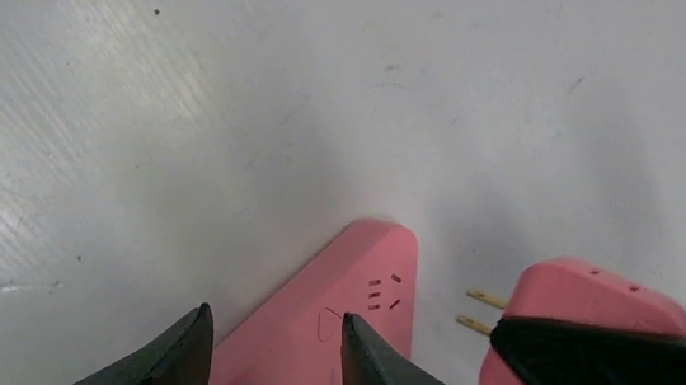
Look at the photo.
<question>In a horizontally flipped copy of this photo, which side would the pink triangular socket block at <318, 380> be on compared with the pink plug at <572, 317>, left or right?</question>
<answer>Right.</answer>
<question>If a robot mixed up left and right and fetched what it thought was the left one of the pink triangular socket block at <318, 380> and the pink plug at <572, 317> in this image, which would it bring, the pink triangular socket block at <318, 380> or the pink plug at <572, 317>?</question>
<answer>The pink plug.</answer>
<question>Cropping away the lower part of the picture bit by bit, which of the pink plug at <572, 317> or the pink triangular socket block at <318, 380> is the last to remain?</question>
<answer>The pink plug.</answer>
